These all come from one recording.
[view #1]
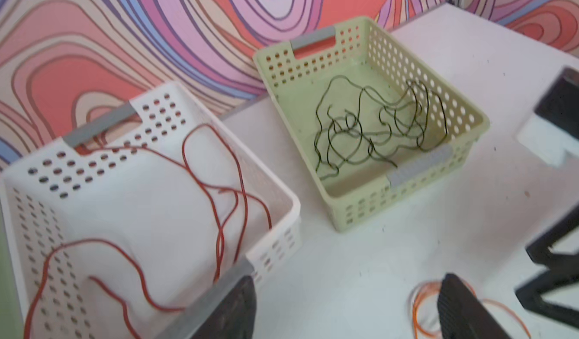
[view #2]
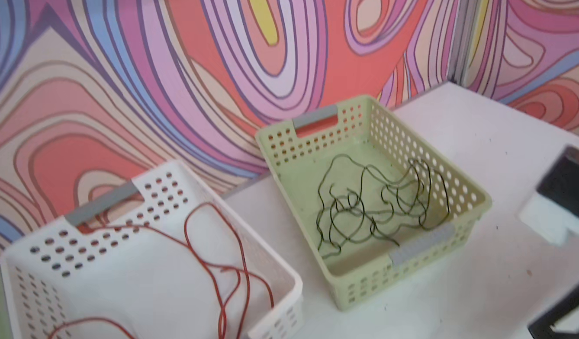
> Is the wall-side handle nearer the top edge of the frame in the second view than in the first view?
No.
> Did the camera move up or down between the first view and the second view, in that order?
Up.
